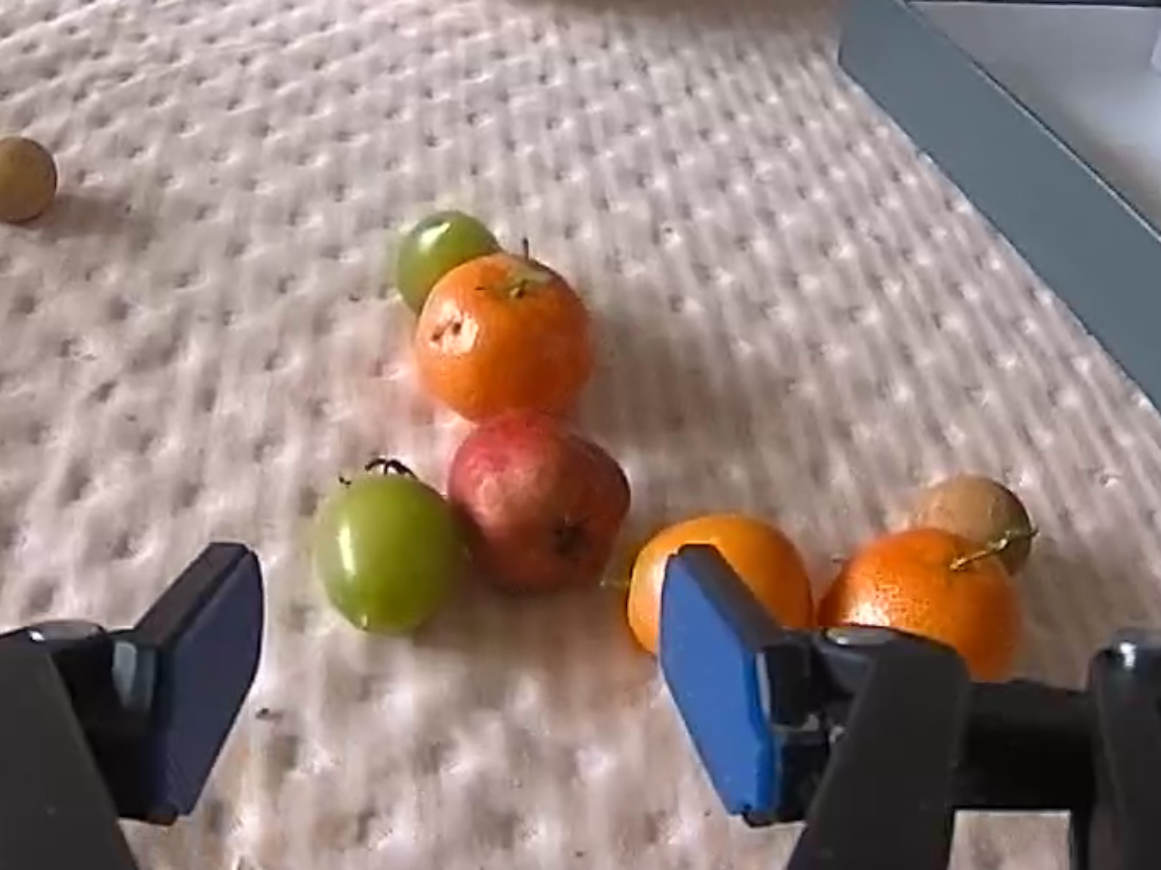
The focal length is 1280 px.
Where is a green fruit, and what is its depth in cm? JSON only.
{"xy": [391, 551], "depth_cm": 22.5}
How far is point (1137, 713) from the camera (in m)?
0.08
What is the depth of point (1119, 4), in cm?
47.4
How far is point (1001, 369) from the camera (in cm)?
31.8
